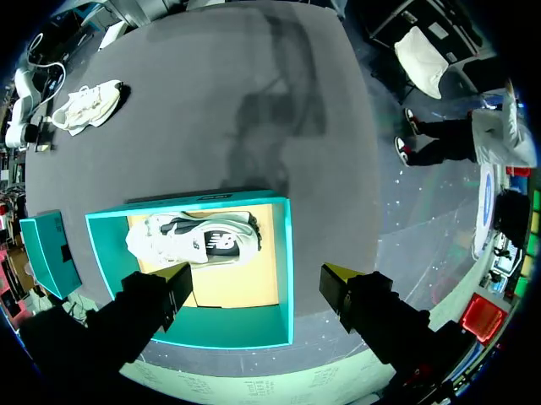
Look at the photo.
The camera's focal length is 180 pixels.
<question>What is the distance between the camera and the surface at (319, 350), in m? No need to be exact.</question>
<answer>1.30 m.</answer>
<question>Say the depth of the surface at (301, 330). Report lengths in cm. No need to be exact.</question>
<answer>122 cm.</answer>
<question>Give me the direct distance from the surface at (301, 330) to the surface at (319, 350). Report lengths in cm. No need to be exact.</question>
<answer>51 cm.</answer>
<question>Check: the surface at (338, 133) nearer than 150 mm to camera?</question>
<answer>No.</answer>
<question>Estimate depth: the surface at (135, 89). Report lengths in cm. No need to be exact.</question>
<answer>31 cm.</answer>
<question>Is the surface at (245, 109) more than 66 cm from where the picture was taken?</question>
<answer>No.</answer>
